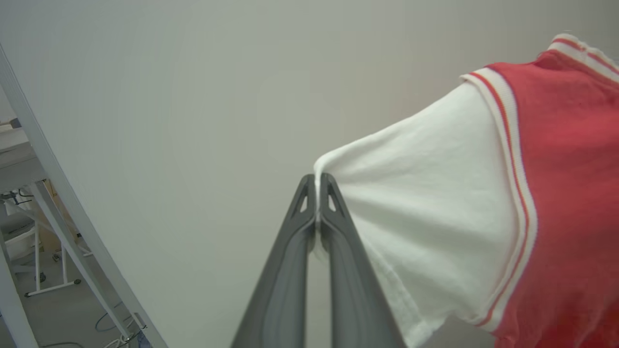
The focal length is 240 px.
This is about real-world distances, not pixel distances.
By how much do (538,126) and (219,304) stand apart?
44.3cm

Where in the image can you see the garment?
(561,194)

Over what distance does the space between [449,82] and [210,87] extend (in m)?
0.279

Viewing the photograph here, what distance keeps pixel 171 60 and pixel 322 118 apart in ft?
0.634

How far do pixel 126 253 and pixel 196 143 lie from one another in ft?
0.739

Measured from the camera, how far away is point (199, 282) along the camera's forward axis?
1.197ft

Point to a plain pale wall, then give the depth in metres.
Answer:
[169, 120], 0.298 metres

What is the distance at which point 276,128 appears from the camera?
28.5cm

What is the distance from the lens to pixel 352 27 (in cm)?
25.1

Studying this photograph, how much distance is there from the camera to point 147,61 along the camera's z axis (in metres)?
0.277

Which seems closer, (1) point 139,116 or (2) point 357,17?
(2) point 357,17

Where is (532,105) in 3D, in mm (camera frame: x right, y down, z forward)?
(138, -38, 140)

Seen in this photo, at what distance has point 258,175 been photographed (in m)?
0.303

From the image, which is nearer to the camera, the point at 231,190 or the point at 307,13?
the point at 307,13

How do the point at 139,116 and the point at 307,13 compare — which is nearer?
the point at 307,13

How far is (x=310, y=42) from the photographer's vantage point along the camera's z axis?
25.7 centimetres

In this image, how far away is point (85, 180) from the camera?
0.324 m

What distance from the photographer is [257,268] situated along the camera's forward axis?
34.7 cm

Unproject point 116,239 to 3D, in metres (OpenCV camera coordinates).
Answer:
(-0.293, 0.112, 0.351)
